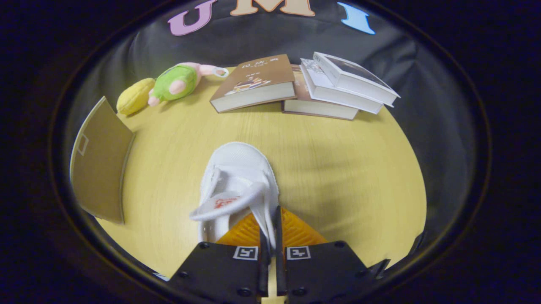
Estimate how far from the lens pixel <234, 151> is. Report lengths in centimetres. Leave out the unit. 17.5
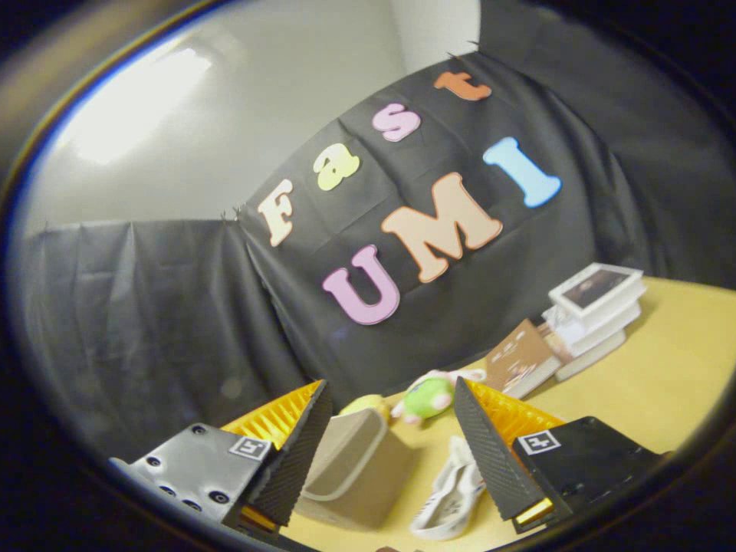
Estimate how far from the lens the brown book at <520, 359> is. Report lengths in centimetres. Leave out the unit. 44.6
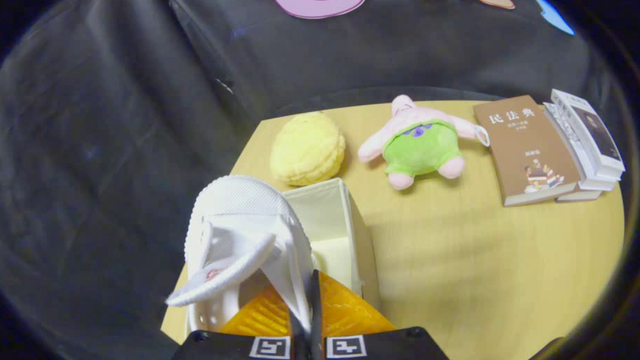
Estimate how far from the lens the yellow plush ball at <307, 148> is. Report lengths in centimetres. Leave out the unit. 41.5
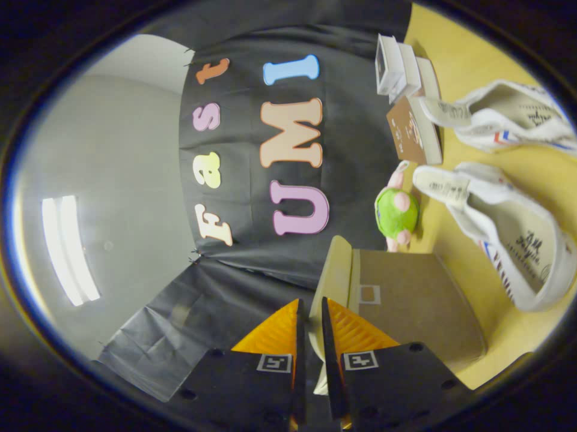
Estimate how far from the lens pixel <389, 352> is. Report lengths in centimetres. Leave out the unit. 5.5
